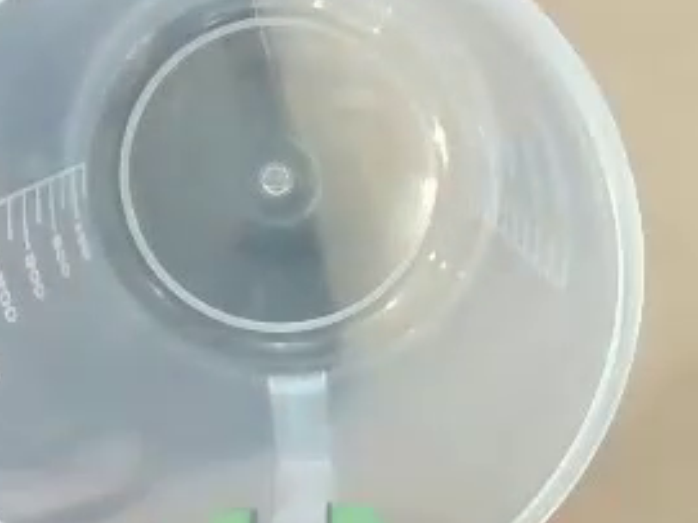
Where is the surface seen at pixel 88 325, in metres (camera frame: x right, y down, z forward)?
(-0.047, 0.011, 0.164)

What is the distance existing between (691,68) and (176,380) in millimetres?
337

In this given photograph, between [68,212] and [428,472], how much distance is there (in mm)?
79

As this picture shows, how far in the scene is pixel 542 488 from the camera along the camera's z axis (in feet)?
0.382

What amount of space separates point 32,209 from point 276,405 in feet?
0.203

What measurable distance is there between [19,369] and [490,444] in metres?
0.072

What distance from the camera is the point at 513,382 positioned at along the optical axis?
0.140 m

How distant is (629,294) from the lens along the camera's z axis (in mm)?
109

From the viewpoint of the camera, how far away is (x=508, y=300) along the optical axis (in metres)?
0.153

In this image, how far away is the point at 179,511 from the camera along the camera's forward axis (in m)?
0.138

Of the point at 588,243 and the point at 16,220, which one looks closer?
the point at 588,243

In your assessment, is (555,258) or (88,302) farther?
(88,302)

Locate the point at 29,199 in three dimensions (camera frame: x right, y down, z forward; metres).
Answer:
(-0.052, -0.010, 0.146)

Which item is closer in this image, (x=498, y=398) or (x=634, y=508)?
(x=498, y=398)

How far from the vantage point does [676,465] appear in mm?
487

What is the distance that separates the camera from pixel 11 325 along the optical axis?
5.43 inches

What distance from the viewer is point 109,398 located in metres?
0.155
